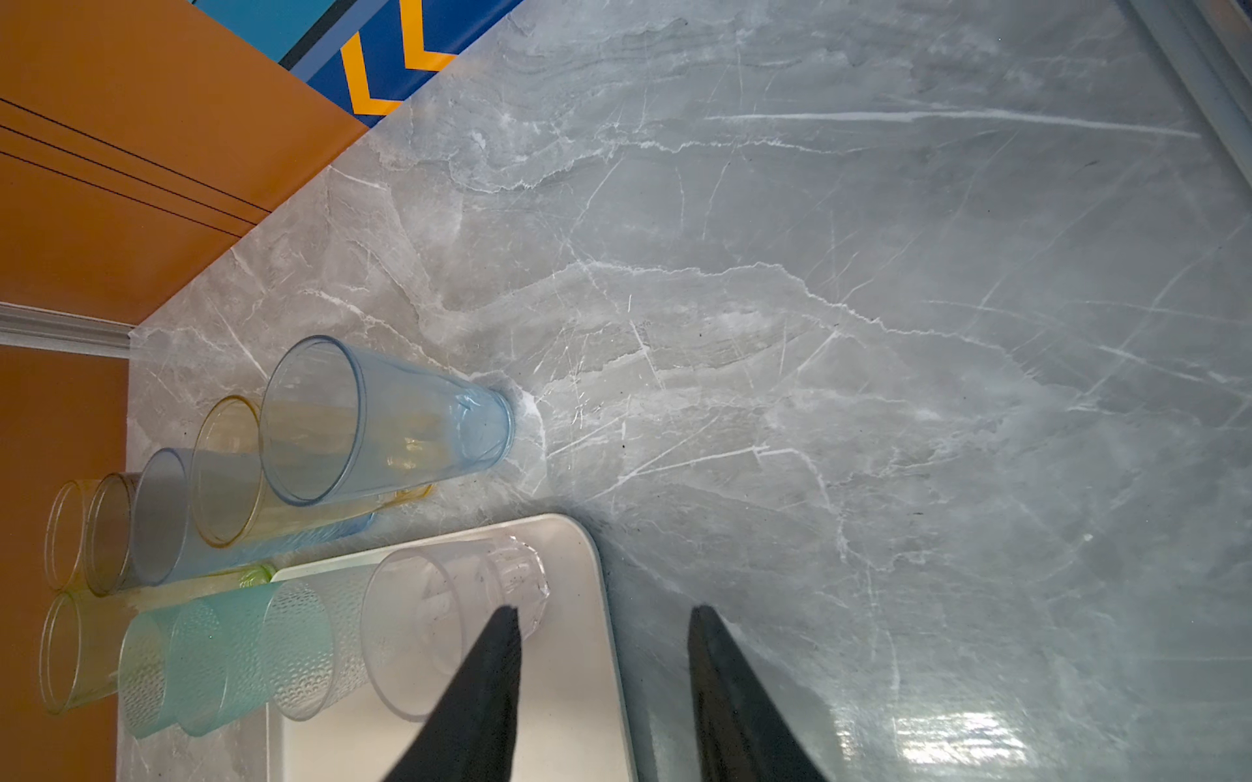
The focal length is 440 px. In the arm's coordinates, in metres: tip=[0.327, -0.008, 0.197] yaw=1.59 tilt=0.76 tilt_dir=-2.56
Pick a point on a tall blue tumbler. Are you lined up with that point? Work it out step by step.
Tall blue tumbler: pixel (372, 425)
Where the gripper would land if lowered vertically: (749, 516)
Offset right in the picture ≈ -0.157 m
Offset up in the picture ≈ 0.048 m
Picture right, in the arm's axes = (cos(yaw), sin(yaw)) = (cos(1.59), sin(1.59)) = (-0.019, 1.000)
Picture up, in the arm's axes = (-sin(yaw), cos(yaw)) = (-1.000, -0.019)
Move = offset right × picture right + offset up × picture up = -0.157 × (-0.019, 1.000) + 0.048 × (-1.000, -0.019) = (-0.045, -0.158) m
Target = tip + move = (0.327, -0.008) + (-0.045, -0.158) = (0.282, -0.166) m
Distance to move = √((-0.045)² + (-0.158)²) = 0.164 m
Lined up (within 0.02 m)? 0.164 ≥ 0.02, so no
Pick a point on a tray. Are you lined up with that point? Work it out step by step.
Tray: pixel (571, 712)
Where the gripper would land if lowered vertically: (749, 516)
Offset right in the picture ≈ -0.119 m
Offset up in the picture ≈ -0.124 m
Picture right, in the arm's axes = (cos(yaw), sin(yaw)) = (cos(1.59), sin(1.59)) = (-0.019, 1.000)
Picture up, in the arm's axes = (-sin(yaw), cos(yaw)) = (-1.000, -0.019)
Move = offset right × picture right + offset up × picture up = -0.119 × (-0.019, 1.000) + (-0.124) × (-1.000, -0.019) = (0.126, -0.117) m
Target = tip + move = (0.327, -0.008) + (0.126, -0.117) = (0.453, -0.125) m
Distance to move = √(0.126² + (-0.117)²) = 0.172 m
Lined up (within 0.02 m)? 0.172 ≥ 0.02, so no
